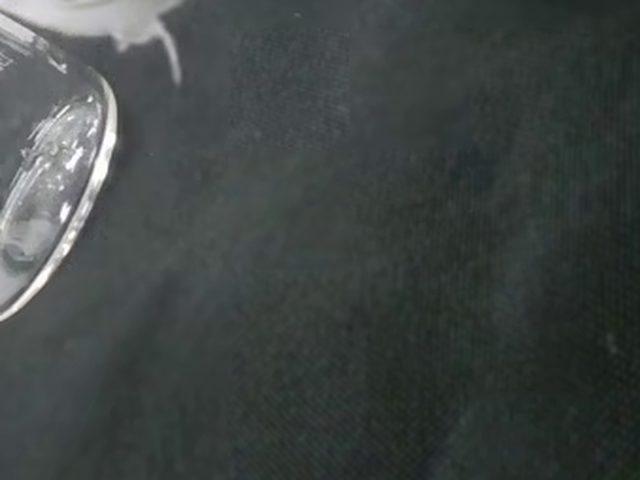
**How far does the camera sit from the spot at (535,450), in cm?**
10.5 cm or so.

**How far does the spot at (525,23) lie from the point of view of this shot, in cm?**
13.7 cm, roughly.

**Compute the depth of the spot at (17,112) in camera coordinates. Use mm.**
I'd estimate 226 mm.

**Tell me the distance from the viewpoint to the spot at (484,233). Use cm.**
Close to 12.5 cm.

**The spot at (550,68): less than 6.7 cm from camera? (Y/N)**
N

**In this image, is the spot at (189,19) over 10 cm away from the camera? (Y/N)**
Y

